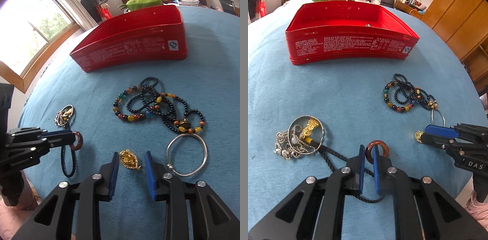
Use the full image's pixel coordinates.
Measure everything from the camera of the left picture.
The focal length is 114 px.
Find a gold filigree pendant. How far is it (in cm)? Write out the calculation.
Location: (129, 160)
Opposite edges: (122, 150), (136, 170)
Span in the image = sqrt((136 - 122)**2 + (170 - 150)**2) = 24 px
Physical span ~ 2.9 cm
Distance from the camera = focal length * physical span / span in the image = 114 * 2.9 / 24 = 13.8 cm
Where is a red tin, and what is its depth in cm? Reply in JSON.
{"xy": [132, 46], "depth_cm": 15.9}
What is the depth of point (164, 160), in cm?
11.9
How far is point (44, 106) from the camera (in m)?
0.296
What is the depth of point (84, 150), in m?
0.164
